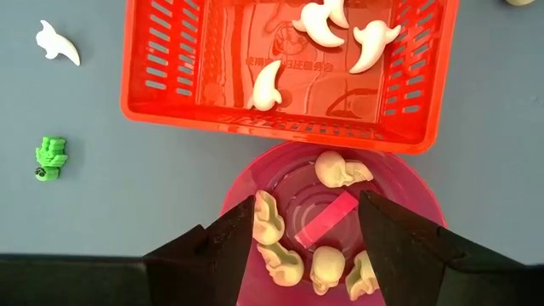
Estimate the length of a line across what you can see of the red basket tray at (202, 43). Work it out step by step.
Real span: about 15.1 cm
Opposite edges: (124, 55), (446, 77)
Span in pixels = sqrt((446 - 124)^2 + (77 - 55)^2) = 323 px
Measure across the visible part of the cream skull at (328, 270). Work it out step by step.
Real span: about 1.9 cm
Opposite edges: (311, 268), (342, 273)
Span in pixels = sqrt((342 - 311)^2 + (273 - 268)^2) = 31 px
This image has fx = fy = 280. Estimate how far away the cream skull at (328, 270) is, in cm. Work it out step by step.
Depth = focal length * real span / span in pixels = 280 * 1.9 / 31 = 17.2 cm
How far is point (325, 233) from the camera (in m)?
0.182
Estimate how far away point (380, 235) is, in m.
0.084
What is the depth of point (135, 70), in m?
0.142
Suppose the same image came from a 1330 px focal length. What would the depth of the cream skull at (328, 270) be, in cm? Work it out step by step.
Depth = focal length * real span / span in pixels = 1330 * 1.9 / 31 = 81.5 cm
